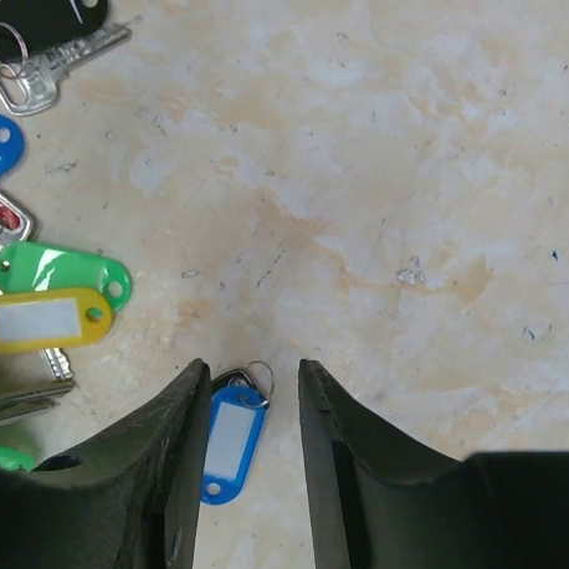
Swiping the glossy green tag located at <27, 266> toward the gripper: right or left, from the camera's view?
=> right
Measuring sideways from the yellow tag located at <72, 317>, which edge of the frame, left or right, could a ruler reach in the shortest distance?
=> left
Would shifting the gripper to the left, as the camera sees it, shrink its sideways misalignment with the black-tagged key located at <47, 24>?
=> yes
